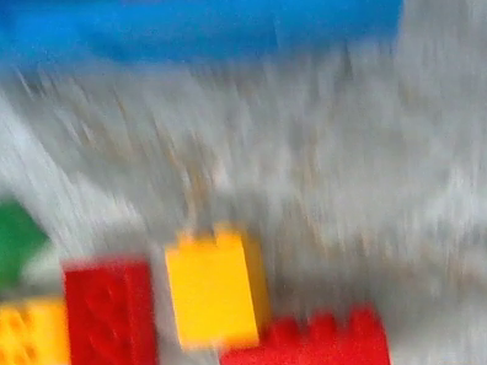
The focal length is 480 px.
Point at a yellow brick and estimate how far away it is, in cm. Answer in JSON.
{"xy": [218, 289], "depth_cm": 18.4}
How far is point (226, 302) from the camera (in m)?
0.183
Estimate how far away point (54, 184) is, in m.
0.234
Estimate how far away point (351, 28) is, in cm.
16.7
